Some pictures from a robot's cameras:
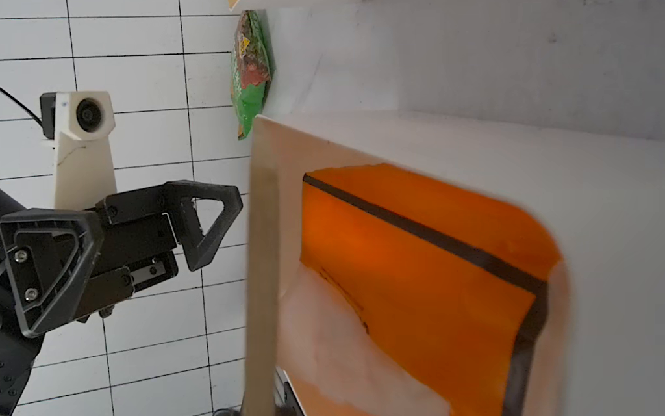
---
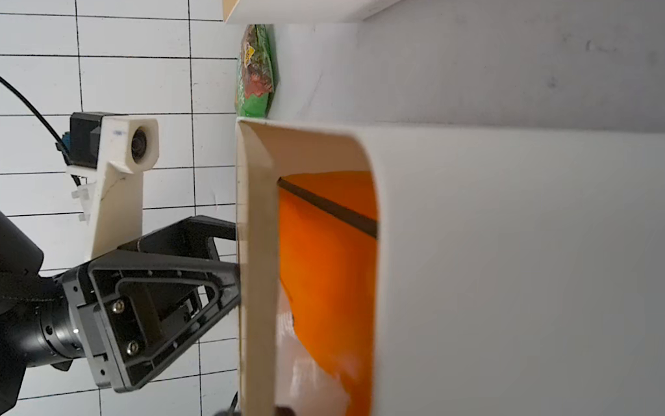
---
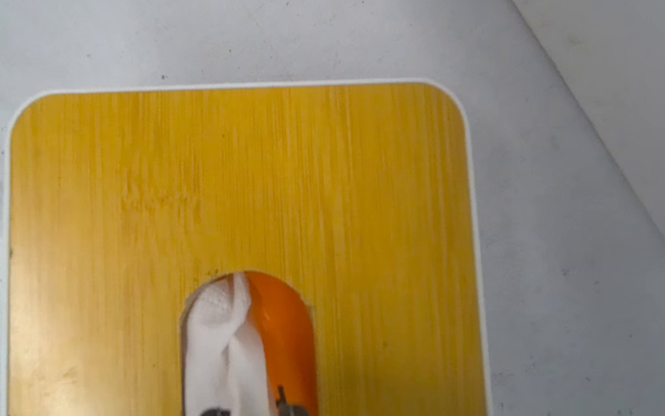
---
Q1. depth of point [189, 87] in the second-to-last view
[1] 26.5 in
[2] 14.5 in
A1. [1] 26.5 in

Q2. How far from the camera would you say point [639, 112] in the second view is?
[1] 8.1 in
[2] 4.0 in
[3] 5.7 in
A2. [3] 5.7 in

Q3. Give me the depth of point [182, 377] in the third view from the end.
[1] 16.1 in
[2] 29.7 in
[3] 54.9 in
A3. [2] 29.7 in

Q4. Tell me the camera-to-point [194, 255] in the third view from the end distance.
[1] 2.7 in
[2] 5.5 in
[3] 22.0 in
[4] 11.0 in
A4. [4] 11.0 in

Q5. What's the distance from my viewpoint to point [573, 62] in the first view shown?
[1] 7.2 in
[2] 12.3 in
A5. [1] 7.2 in

